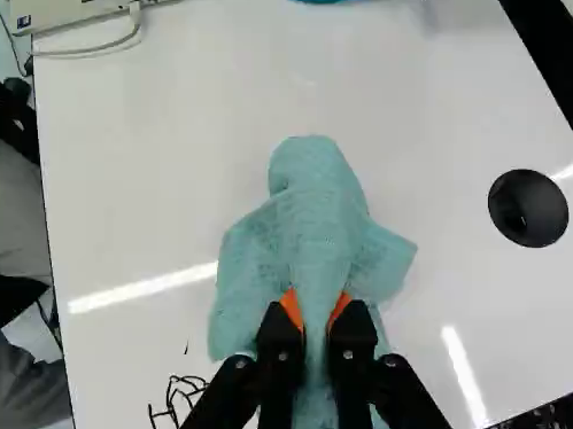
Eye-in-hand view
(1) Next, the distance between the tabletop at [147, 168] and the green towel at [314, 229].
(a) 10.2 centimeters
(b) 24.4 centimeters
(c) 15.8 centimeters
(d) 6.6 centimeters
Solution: b
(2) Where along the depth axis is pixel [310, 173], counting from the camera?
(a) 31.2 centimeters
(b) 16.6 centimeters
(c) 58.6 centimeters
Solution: b
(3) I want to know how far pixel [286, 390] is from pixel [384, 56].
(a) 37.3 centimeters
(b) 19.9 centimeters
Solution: a
